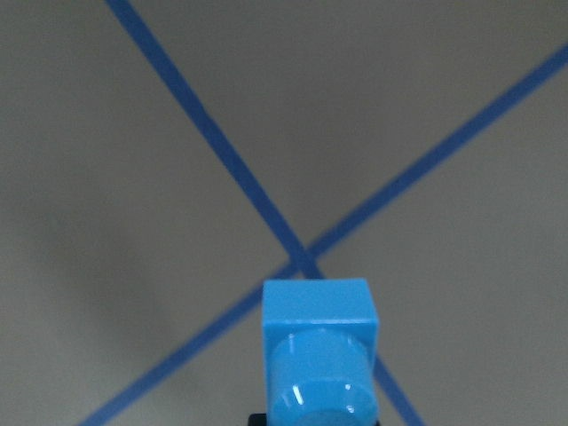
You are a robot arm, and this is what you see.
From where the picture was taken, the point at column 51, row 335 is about 23 centimeters away.
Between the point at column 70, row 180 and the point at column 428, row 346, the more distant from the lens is the point at column 428, row 346.
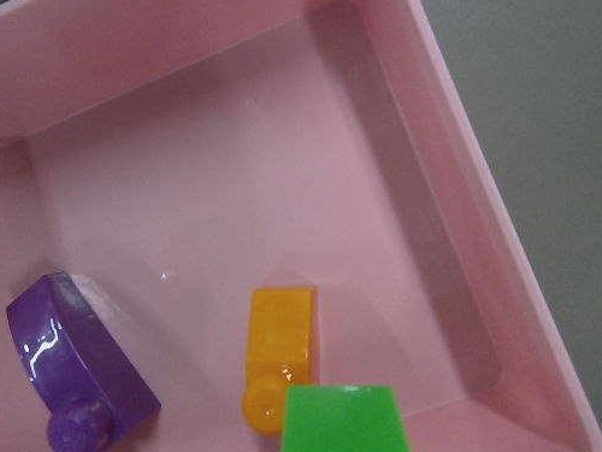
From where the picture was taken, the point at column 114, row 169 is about 32 centimeters away.
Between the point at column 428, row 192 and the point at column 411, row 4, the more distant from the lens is the point at column 428, row 192.
